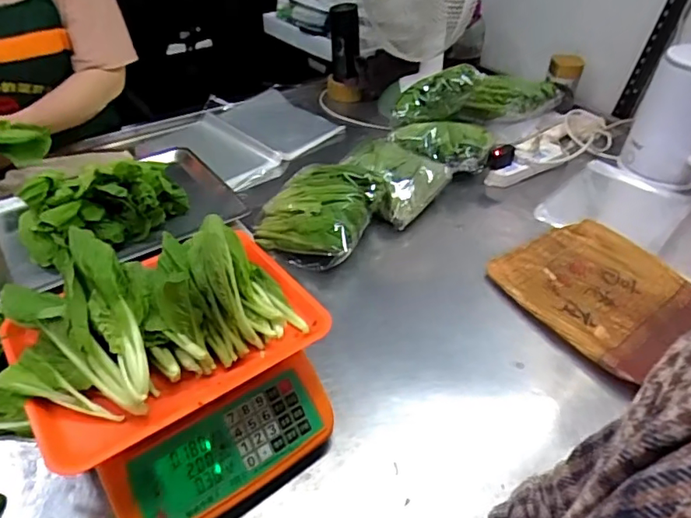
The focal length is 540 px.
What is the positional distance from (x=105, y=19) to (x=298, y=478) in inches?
30.85

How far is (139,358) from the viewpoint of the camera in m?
0.501

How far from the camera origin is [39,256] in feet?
2.212

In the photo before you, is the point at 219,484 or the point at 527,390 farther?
the point at 527,390

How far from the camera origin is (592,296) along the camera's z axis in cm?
79.9

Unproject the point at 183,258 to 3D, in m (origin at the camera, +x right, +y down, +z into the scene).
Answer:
(-0.168, -0.001, 0.554)

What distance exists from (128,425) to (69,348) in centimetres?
9.2

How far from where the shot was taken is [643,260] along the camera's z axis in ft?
2.773

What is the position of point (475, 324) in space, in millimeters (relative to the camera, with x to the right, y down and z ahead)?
(178, 89, 760)

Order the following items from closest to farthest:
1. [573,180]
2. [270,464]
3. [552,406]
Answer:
[270,464] → [552,406] → [573,180]

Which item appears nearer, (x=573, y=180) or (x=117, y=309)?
(x=117, y=309)

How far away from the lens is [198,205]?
0.793 metres

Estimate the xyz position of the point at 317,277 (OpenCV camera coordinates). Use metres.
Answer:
(-0.043, 0.027, 0.829)

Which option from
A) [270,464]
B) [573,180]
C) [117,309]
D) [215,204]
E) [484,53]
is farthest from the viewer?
[484,53]

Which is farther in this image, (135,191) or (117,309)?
(135,191)

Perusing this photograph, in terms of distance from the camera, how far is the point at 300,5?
142.1cm

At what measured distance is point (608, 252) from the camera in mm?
860

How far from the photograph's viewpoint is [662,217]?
0.929m

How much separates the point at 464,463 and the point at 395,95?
877 millimetres

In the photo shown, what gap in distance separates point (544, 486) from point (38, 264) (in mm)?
618

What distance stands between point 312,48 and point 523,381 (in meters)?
1.054

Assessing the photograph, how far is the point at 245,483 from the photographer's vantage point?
0.553 meters

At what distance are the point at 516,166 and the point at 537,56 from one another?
2.109 feet
